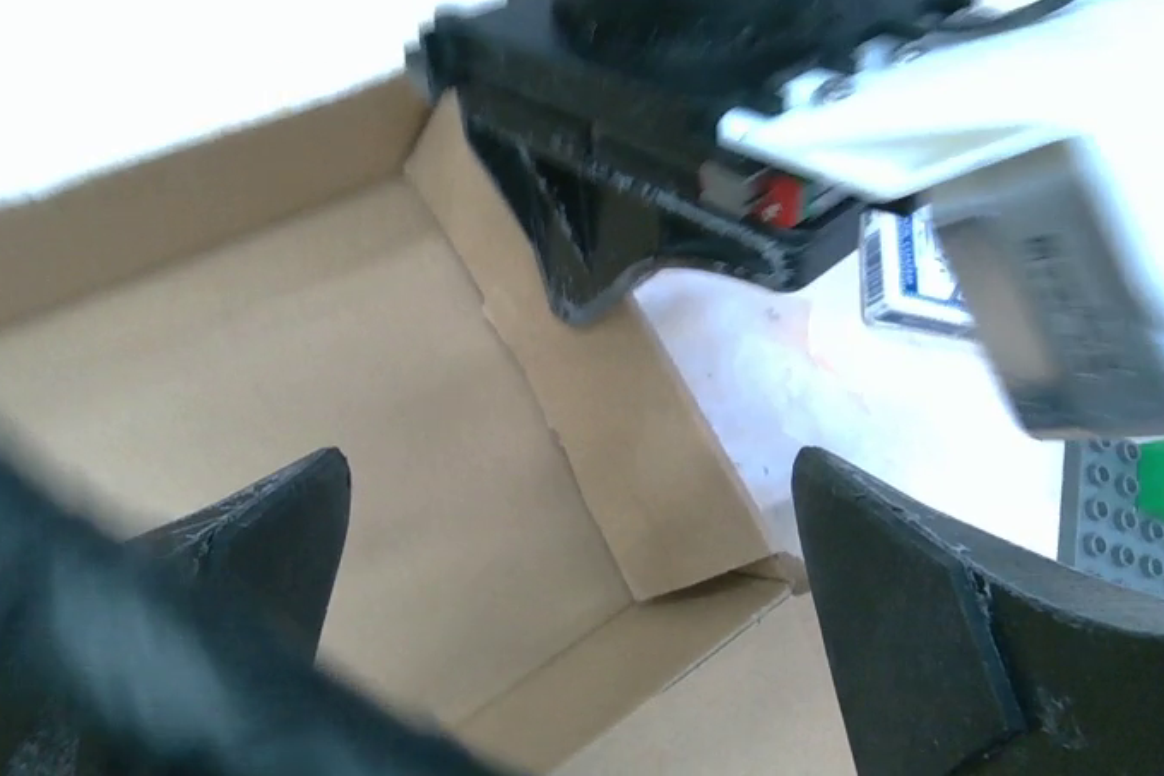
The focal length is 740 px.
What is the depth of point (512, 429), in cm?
27.3
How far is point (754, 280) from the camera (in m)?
0.137
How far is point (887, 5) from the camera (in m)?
0.138
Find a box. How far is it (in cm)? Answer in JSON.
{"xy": [261, 300], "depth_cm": 26.0}
